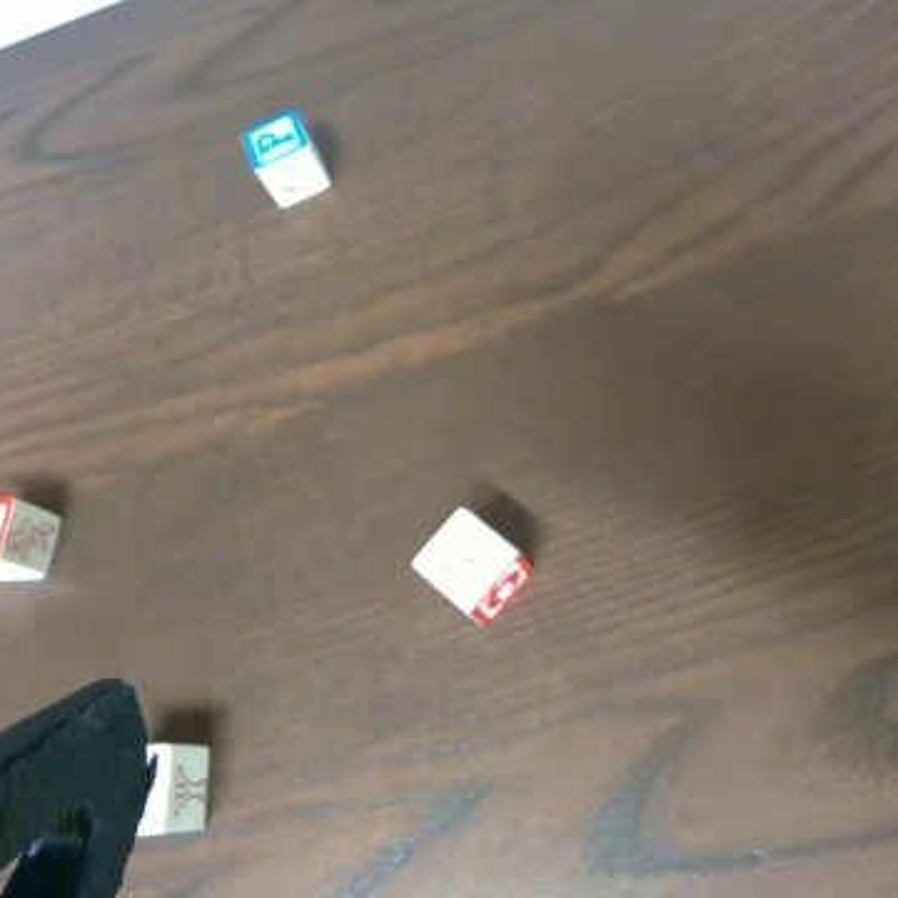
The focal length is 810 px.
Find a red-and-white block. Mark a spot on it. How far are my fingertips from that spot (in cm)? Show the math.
Where the fingertips would meet: at (524, 742), depth ≈ 9.5 cm
Red-and-white block: at (470, 562), depth ≈ 30.0 cm
Ahead = object depth − fingertip depth = 30.0 − 9.5 = 20.5 cm
Right of the fingertips ≈ -2.1 cm
Down from the fingertips ≈ 0.8 cm
Distance = √(ahead² + right² + down²) = √(20.5² + (-2.1)² + 0.8²) = 20.6 cm
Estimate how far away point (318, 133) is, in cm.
44.5
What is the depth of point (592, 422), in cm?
34.5
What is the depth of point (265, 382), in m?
0.385
